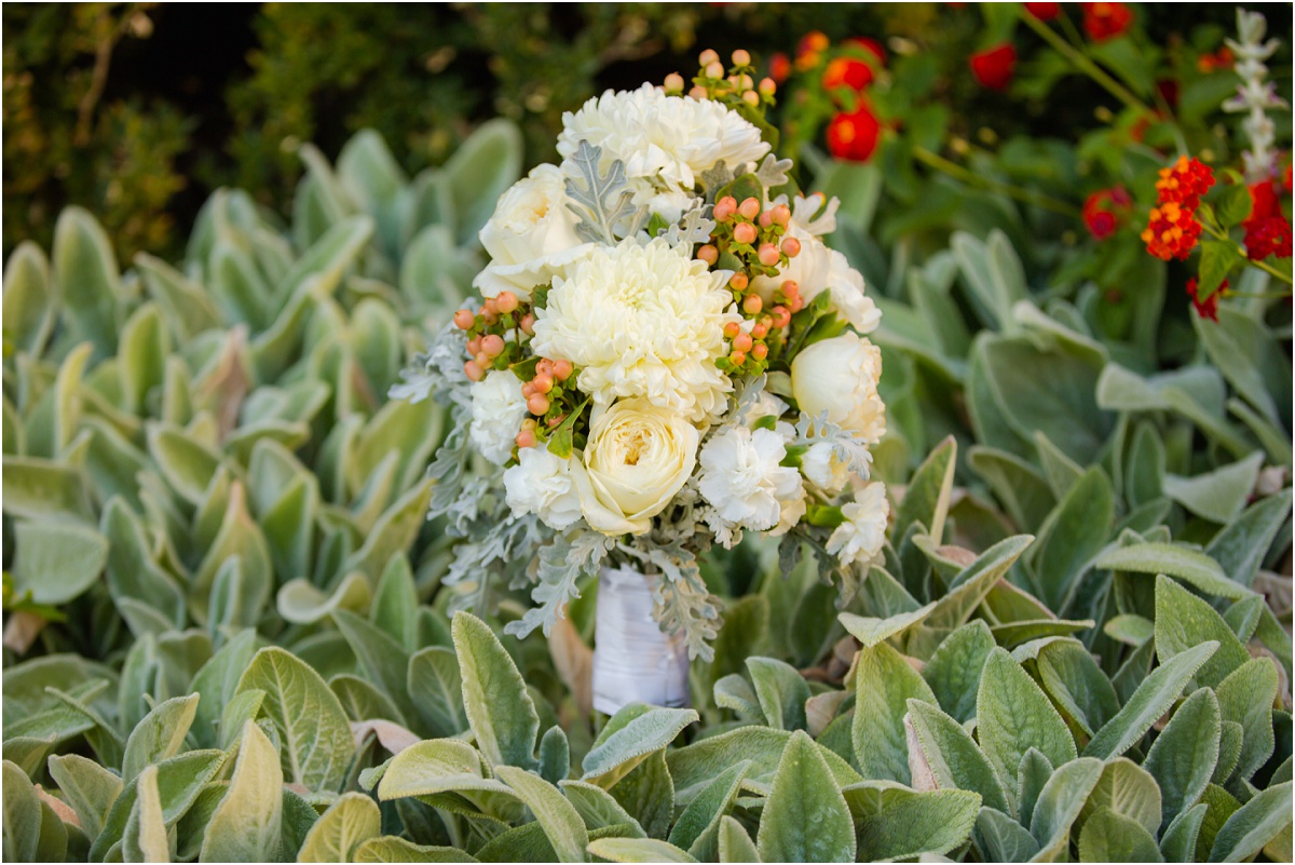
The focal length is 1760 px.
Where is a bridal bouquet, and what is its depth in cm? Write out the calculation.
Position in the image: (658, 362)
Edges: (549, 625), (740, 51)
Span in pixels = sqrt((740 - 549)^2 + (625 - 51)^2) = 605 px
Physical span ≈ 31.7 cm
Distance = focal length * physical span / span in pixels = 1760 * 31.7 / 605 = 92.2 cm
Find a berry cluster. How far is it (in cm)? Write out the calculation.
Position in the image: (747, 260)
Edges: (750, 197), (757, 373)
Span in pixels = sqrt((757 - 750)^2 + (373 - 197)^2) = 176 px
Physical span ≈ 9.1 cm
Distance = focal length * physical span / span in pixels = 1760 * 9.1 / 176 = 91.0 cm
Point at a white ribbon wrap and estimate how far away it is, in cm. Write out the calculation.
Position in the image: (635, 648)
Edges: (615, 570), (650, 704)
Span in pixels = sqrt((650 - 615)^2 + (704 - 570)^2) = 138 px
Physical span ≈ 8.0 cm
Distance = focal length * physical span / span in pixels = 1760 * 8.0 / 138 = 102.0 cm
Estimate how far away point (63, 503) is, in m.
1.29
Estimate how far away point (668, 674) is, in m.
1.02
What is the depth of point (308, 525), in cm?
127.6
